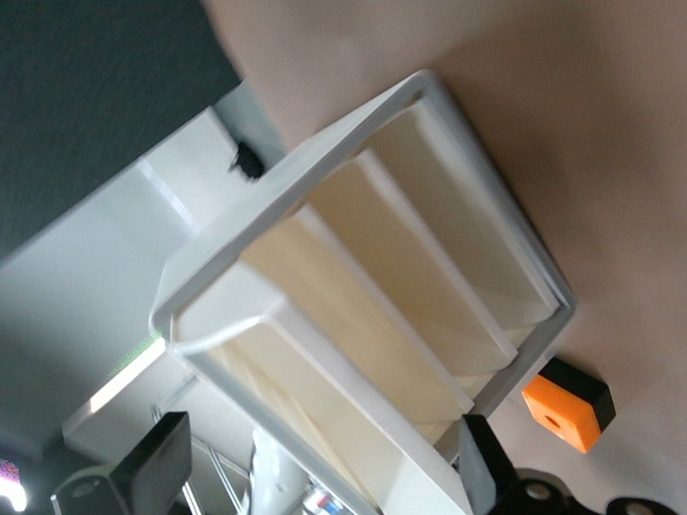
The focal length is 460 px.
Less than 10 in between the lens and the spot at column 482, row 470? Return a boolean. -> true
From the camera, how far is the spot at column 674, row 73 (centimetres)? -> 23.3 cm
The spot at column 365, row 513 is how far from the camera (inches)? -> 15.6 in
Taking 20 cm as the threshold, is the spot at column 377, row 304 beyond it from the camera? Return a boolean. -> true
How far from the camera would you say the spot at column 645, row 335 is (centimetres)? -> 40.0 cm
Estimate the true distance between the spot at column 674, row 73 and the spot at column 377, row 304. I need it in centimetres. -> 24.5 cm
